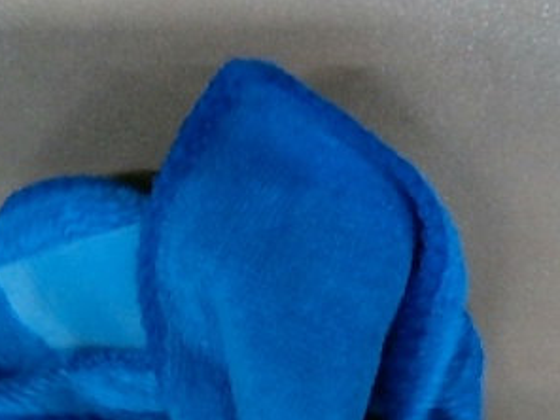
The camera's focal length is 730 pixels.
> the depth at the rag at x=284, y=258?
113 mm
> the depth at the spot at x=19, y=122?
145 mm
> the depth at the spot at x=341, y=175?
115 mm
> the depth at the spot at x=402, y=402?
127 mm
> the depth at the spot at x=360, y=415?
114 mm
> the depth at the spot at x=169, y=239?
119 mm
